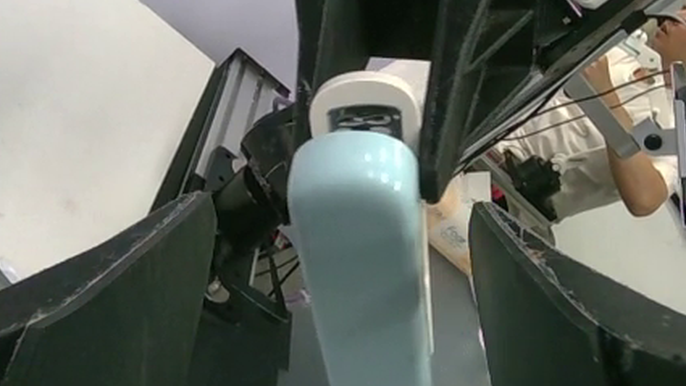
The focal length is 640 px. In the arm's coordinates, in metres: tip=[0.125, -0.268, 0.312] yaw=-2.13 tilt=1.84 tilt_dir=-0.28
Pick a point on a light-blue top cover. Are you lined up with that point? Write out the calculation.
Light-blue top cover: at (360, 294)
Where the gripper would land, going straight down: (338, 212)
Error right in the picture ~ 0.016 m
Error up in the picture ~ -0.009 m
Picture right, in the arm's axes = (cos(yaw), sin(yaw)) = (cos(-2.13), sin(-2.13)) = (-0.531, -0.848)
Picture up, in the arm's axes = (-sin(yaw), cos(yaw)) = (0.848, -0.531)
Move = error right * picture right + error up * picture up = 0.016 * (-0.531, -0.848) + (-0.009) * (0.848, -0.531) = (-0.016, -0.009) m
New position = tip + move = (0.125, -0.268) + (-0.016, -0.009) = (0.109, -0.277) m
Length of the move = sqrt((-0.016)**2 + (-0.009)**2) = 0.018 m
Lined up (within 0.02 m)? 0.018 < 0.02, so yes
